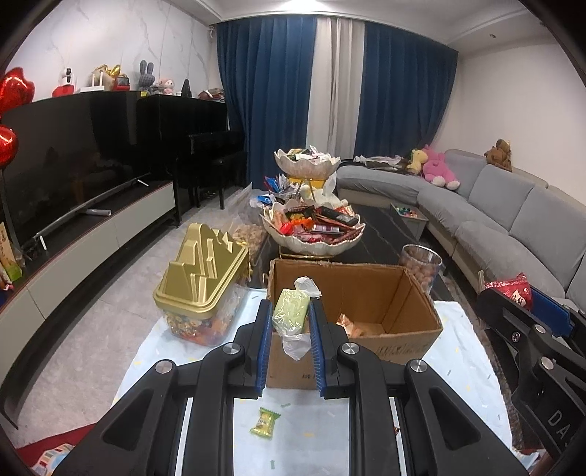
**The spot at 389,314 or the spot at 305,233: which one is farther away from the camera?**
The spot at 305,233

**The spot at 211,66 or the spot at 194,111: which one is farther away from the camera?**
The spot at 211,66

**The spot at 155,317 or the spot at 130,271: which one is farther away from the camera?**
The spot at 130,271

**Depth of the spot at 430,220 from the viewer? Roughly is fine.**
150 centimeters

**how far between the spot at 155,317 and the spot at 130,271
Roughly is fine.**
49 centimeters

